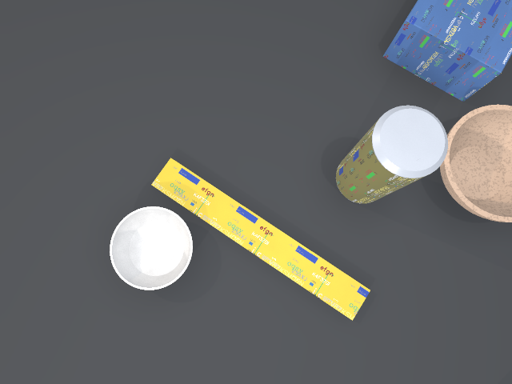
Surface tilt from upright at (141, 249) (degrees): 90 degrees
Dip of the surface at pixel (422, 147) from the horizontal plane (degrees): 0 degrees
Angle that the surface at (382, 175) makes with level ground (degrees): 90 degrees
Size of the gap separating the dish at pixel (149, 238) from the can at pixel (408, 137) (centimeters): 15 cm
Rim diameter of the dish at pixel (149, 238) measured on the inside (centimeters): 7 cm
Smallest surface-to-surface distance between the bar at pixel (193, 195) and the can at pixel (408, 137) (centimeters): 6 cm
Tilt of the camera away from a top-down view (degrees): 10 degrees
